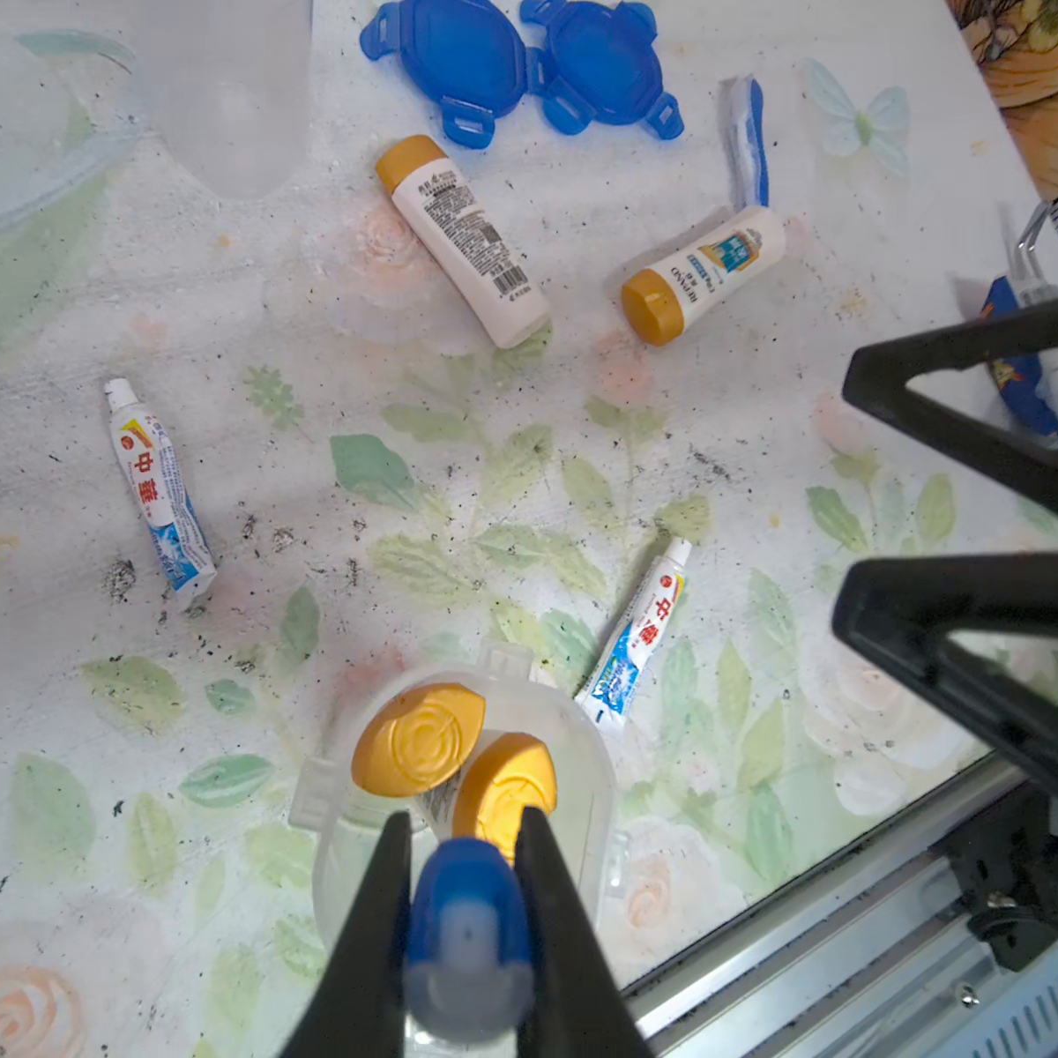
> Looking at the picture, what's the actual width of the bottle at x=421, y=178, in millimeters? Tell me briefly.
Side to side, the width of the bottle at x=421, y=178 is about 34 millimeters.
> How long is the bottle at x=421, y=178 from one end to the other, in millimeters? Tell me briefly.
The physical length of the bottle at x=421, y=178 comes to roughly 124 millimeters.
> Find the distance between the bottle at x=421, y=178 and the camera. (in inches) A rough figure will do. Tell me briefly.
Relative to the camera, the bottle at x=421, y=178 sits at a depth of 13 inches.
